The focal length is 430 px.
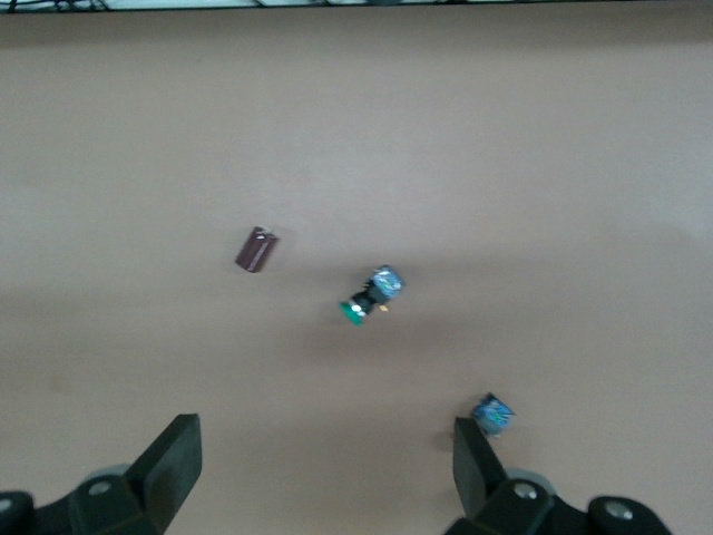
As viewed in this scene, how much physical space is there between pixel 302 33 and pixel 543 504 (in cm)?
54.2

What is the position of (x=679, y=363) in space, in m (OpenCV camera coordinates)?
(0.420, 0.124, 0.561)

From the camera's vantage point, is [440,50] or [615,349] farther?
[615,349]

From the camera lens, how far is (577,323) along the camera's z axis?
554mm

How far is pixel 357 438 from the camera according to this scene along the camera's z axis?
0.570 m

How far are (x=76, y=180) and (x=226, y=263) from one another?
0.692 ft

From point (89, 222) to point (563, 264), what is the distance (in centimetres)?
59.8

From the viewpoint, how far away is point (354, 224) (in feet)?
1.762

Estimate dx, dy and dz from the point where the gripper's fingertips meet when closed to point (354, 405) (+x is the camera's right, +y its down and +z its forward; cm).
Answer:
(0.5, 11.8, 40.1)

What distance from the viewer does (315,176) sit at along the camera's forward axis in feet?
1.738

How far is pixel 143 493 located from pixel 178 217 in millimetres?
470

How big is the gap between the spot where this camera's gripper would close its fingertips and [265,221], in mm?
404

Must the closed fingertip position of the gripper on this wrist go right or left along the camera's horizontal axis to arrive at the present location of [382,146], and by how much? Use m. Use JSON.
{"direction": "right", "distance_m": 0.039}

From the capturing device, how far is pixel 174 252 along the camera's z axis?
0.539 metres

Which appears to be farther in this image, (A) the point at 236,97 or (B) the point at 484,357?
(B) the point at 484,357

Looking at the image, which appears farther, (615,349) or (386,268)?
(615,349)

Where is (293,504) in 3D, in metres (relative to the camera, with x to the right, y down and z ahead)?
(-0.089, 0.318, 0.580)

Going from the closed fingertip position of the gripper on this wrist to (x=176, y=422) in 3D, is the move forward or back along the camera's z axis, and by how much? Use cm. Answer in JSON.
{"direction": "back", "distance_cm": 2.3}

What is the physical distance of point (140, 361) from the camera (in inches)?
21.86

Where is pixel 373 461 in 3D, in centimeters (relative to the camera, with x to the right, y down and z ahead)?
(1.9, 25.7, 57.4)

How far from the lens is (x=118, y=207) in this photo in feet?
1.747

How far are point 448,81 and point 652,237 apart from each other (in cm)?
32.4

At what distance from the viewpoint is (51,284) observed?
1.781 feet

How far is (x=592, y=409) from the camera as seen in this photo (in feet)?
1.861

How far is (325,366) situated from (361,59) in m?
0.382
